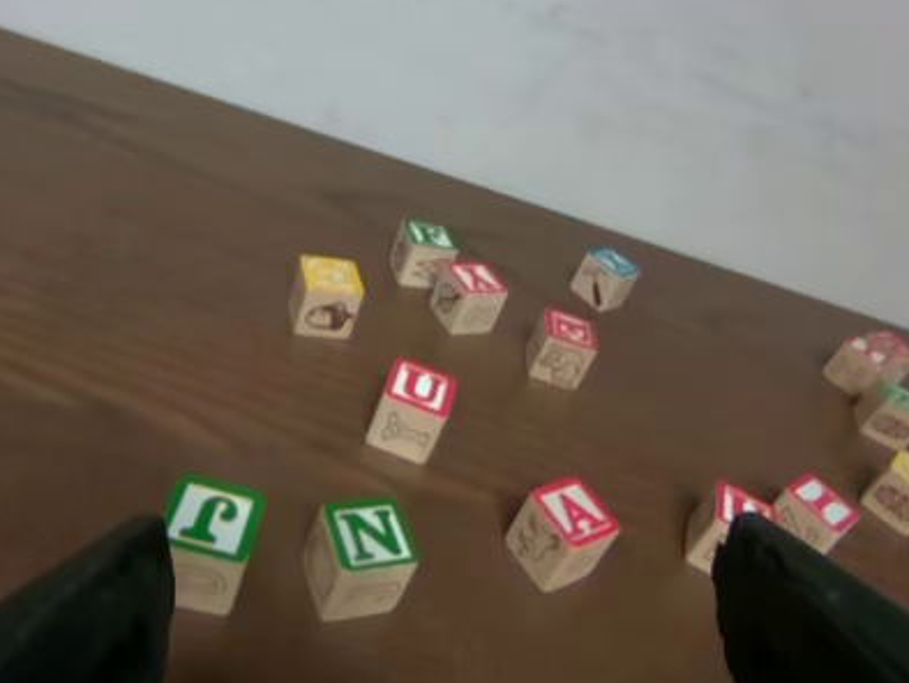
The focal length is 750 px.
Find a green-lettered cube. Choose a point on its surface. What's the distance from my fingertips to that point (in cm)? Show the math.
Where the fingertips would meet: at (431, 556), depth ≈ 9.5 cm
Green-lettered cube: at (215, 511), depth ≈ 25.2 cm
Ahead = object depth - fingertip depth = 25.2 - 9.5 = 15.7 cm
Right of the fingertips ≈ -7.4 cm
Down from the fingertips ≈ 4.0 cm
Straight-line distance = √(ahead² + right² + down²) = √(15.7² + (-7.4)² + 4.0²) = 17.8 cm
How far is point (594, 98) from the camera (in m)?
0.587
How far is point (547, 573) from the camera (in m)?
0.302
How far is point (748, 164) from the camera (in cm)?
60.8
